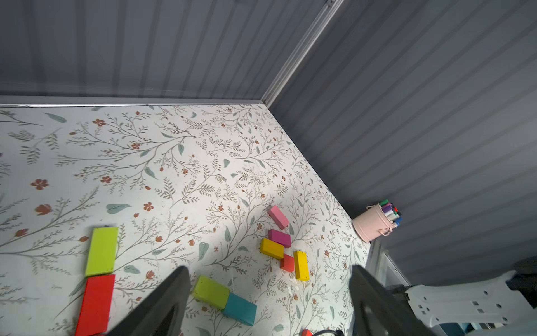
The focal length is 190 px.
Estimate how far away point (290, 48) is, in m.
0.737
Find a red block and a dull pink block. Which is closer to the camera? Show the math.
Red block: at (92, 324), depth ≈ 22.5 cm
Dull pink block: at (275, 212), depth ≈ 50.4 cm
Depths: 22.5 < 50.4
Answer: red block
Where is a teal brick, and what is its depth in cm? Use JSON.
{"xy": [241, 309], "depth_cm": 32.7}
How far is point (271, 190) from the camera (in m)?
0.564
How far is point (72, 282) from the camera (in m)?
0.242
